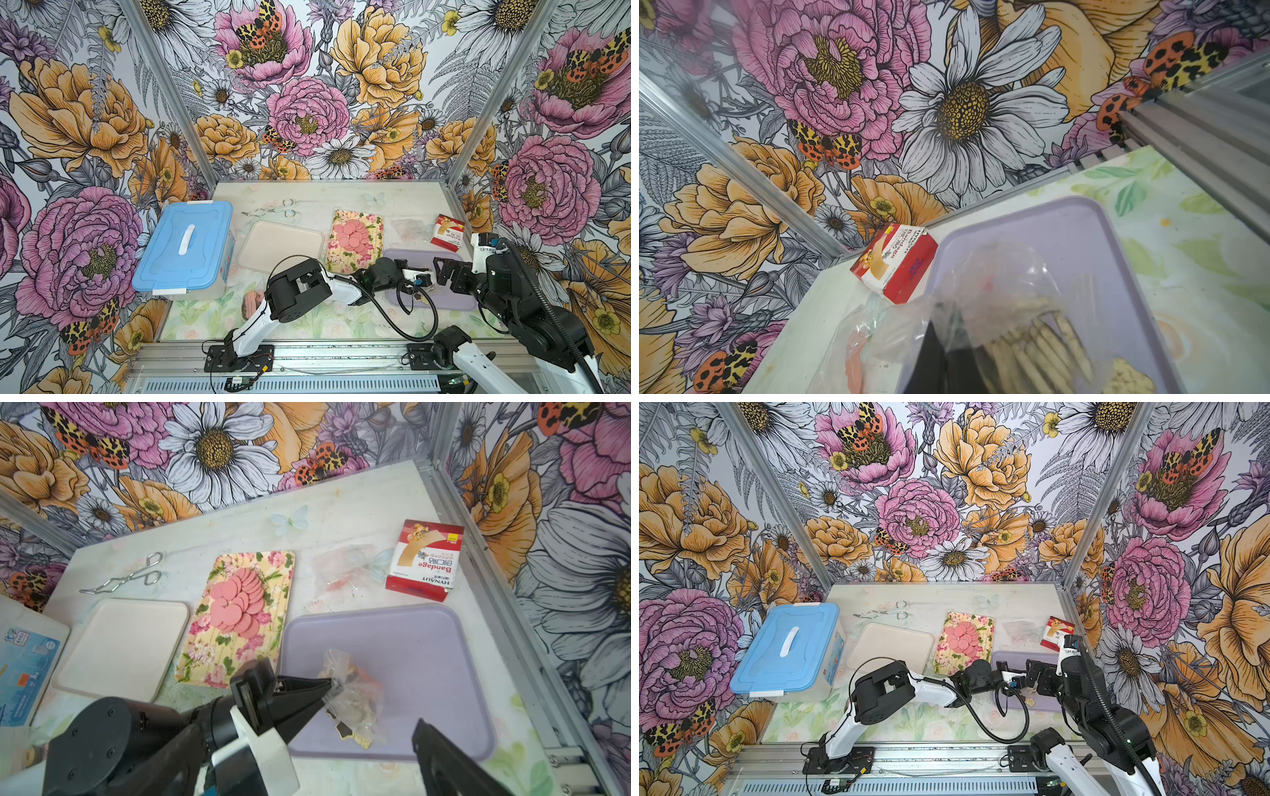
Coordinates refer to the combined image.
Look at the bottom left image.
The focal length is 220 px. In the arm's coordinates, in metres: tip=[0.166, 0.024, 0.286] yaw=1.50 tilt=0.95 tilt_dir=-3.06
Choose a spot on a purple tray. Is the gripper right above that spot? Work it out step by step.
Purple tray: at (426, 658)
Spot straight below the gripper: (350, 731)
Gap right in the picture: about 0.131 m
Gap up in the picture: about 0.100 m
Picture right, in the arm's axes = (cos(yaw), sin(yaw)) = (cos(1.50), sin(1.50)) = (0.071, 0.997)
Picture up, in the arm's axes = (-sin(yaw), cos(yaw)) = (-0.997, 0.071)
Move = gap right * picture right + gap up * picture up = 0.131 * (0.071, 0.997) + 0.100 * (-0.997, 0.071) = (-0.090, 0.138) m
Goal = tip + move = (0.166, 0.024) + (-0.090, 0.138) = (0.076, 0.162) m
Distance to move = sqrt((-0.090)^2 + 0.138^2) = 0.165 m
Lined up (within 0.02 m)? 0.165 >= 0.02, so no
